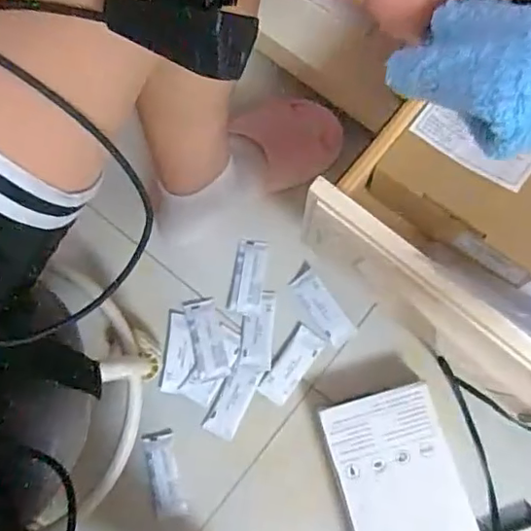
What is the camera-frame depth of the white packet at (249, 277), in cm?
67.4
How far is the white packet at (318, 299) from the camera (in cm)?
66.3
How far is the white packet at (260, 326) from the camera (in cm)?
66.4
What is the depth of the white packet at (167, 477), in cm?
63.7
